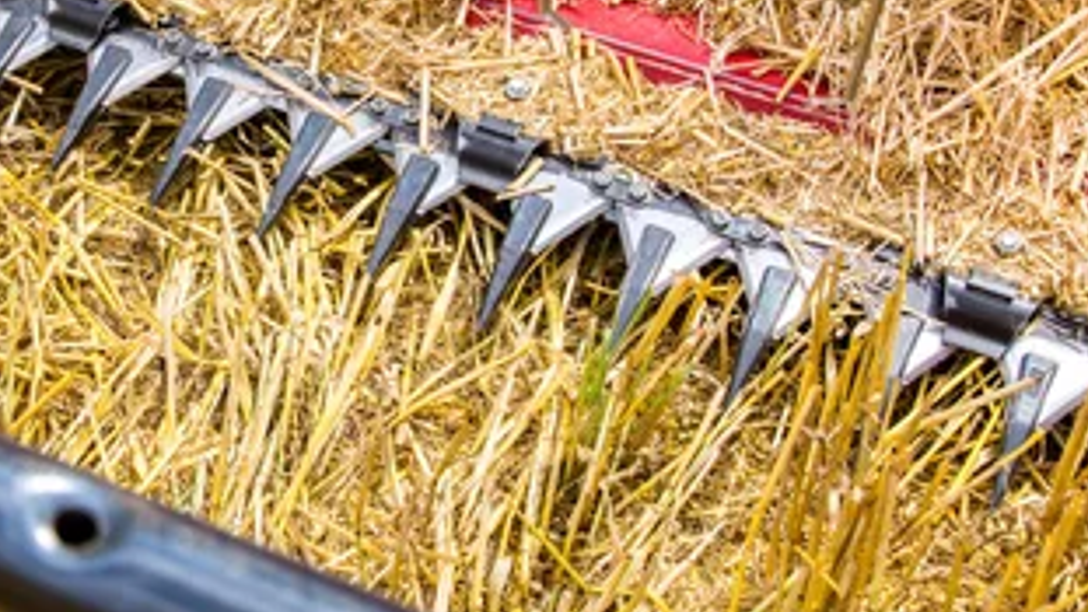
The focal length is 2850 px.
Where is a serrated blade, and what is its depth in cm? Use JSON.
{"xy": [540, 225], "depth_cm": 160.8}
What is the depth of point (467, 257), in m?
1.641
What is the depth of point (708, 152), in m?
1.657
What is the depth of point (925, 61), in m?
1.733
